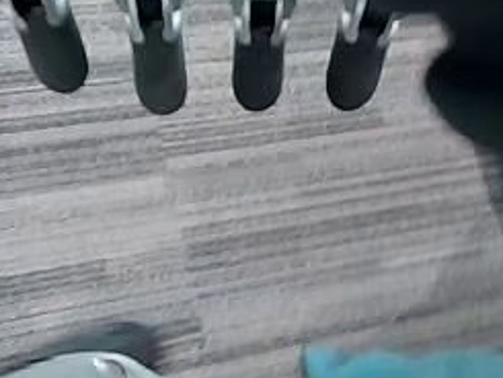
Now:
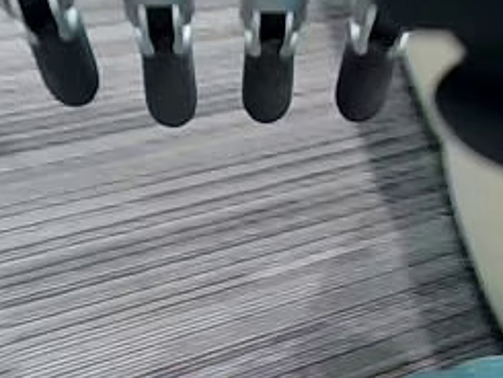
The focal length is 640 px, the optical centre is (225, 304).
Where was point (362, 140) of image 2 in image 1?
[478, 160]
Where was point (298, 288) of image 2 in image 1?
[420, 277]
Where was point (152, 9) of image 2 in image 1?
on the gripper
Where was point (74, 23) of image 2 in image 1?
on the gripper
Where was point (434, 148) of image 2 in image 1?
out of view
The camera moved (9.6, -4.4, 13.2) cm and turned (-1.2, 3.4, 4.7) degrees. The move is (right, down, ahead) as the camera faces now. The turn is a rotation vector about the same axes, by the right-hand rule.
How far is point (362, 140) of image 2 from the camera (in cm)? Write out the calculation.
In image 1: (478, 160)
Lens distortion: small
With the camera's turn undone = (478, 160) rotated by (1.2, -3.4, -4.7) degrees = (423, 131)
Disparity in x = 423 - 362 = 61 px
Pixels from centre = 423 - 225 = 198 px
Depth = (focal length × move right - pixels from centre × move ahead) / disparity = (640 × 9.6 - 198 × 13.2) / 61 = (6144 - 2613.6) / 61 = 3530.4 / 61 = 57.9 cm
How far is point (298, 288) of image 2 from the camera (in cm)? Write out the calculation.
In image 1: (420, 277)
Lens distortion: small
With the camera's turn undone = (420, 277) rotated by (1.2, -3.4, -4.7) degrees = (376, 250)
Disparity in x = 376 - 298 = 78 px
Pixels from centre = 376 - 225 = 151 px
Depth = (focal length × move right - pixels from centre × move ahead) / disparity = (640 × 9.6 - 151 × 13.2) / 78 = (6144 - 1993.2) / 78 = 4150.8 / 78 = 53.2 cm
